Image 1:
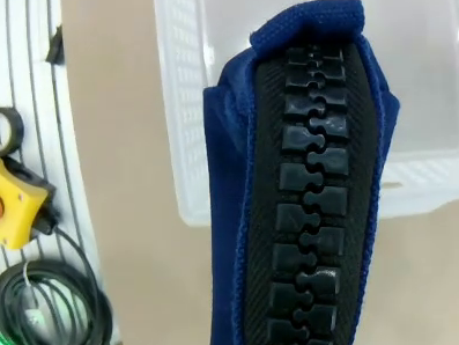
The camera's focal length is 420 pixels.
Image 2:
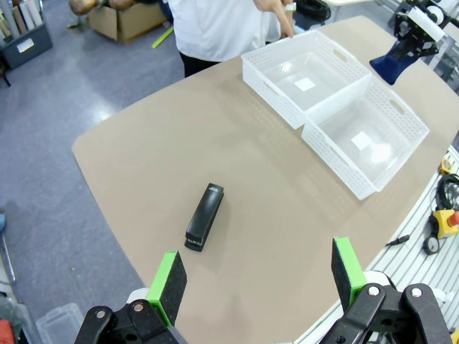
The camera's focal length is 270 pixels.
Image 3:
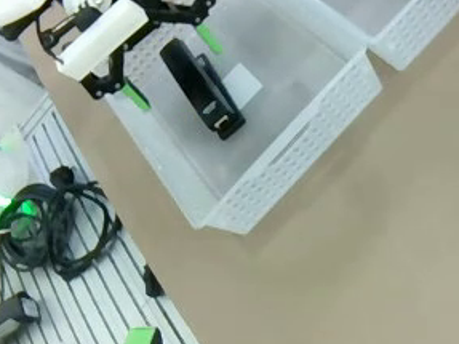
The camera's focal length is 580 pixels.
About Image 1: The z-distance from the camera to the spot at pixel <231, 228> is 14 centimetres.
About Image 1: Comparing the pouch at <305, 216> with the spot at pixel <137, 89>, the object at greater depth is the spot at pixel <137, 89>.
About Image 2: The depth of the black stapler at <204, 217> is 44 centimetres.
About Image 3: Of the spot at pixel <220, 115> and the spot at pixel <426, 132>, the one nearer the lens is the spot at pixel <426, 132>.
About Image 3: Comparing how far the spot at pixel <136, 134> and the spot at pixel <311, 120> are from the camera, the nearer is the spot at pixel <311, 120>.
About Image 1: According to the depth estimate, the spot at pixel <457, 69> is 27 centimetres from the camera.
